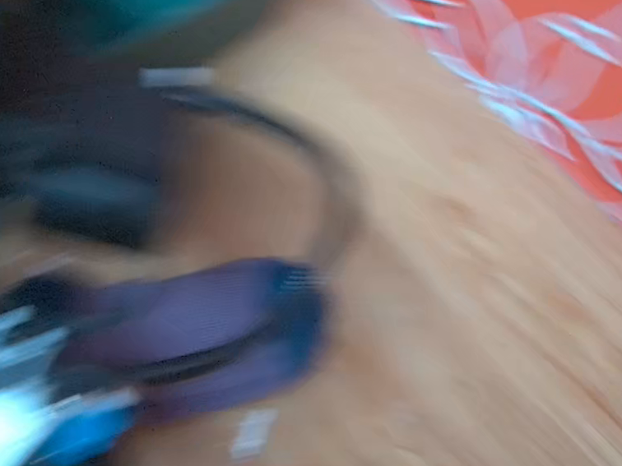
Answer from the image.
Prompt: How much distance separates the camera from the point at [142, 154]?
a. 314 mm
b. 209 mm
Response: b.

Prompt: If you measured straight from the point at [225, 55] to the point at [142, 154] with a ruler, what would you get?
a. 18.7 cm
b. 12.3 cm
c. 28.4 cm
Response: c.

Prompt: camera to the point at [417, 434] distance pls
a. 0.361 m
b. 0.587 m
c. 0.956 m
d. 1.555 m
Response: a.

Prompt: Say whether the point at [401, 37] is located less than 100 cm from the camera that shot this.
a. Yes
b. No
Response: a.

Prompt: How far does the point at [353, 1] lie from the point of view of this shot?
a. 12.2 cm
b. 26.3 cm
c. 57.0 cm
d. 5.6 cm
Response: c.

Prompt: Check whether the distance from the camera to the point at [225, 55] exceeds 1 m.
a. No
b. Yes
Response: a.

